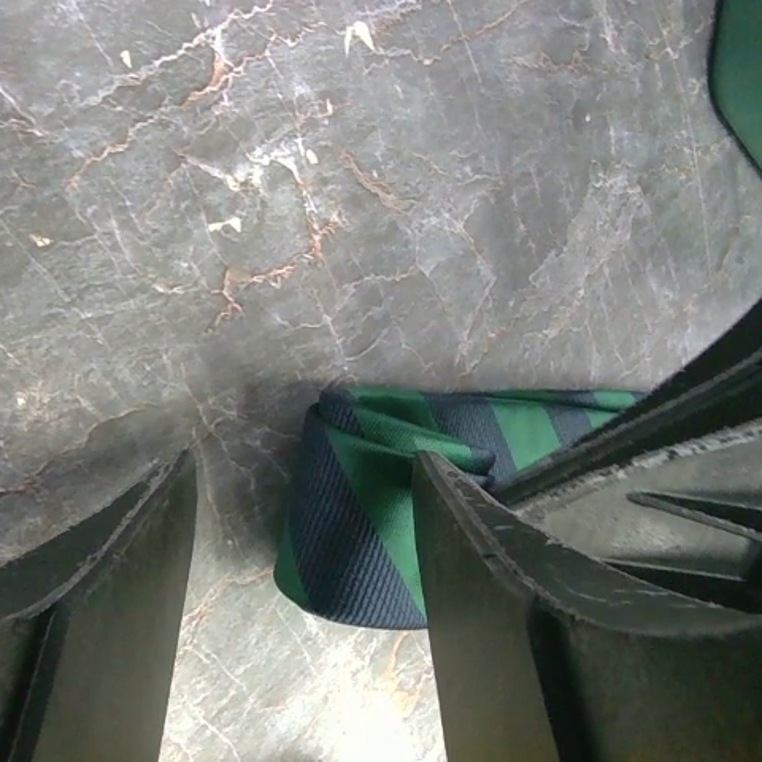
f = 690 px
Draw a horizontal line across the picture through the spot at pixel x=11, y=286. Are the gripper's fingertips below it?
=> Yes.
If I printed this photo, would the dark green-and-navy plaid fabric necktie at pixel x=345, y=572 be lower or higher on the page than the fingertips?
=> In the photo, the dark green-and-navy plaid fabric necktie at pixel x=345, y=572 appears lower than the fingertips.
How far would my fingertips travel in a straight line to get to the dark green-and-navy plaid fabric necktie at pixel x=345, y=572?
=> Close to 26 millimetres.
